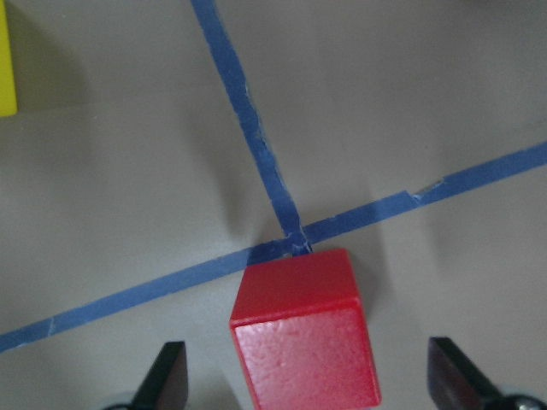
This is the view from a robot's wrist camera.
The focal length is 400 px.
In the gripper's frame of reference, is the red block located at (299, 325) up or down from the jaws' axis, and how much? up 1.5cm
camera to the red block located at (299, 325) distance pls approximately 14.6cm
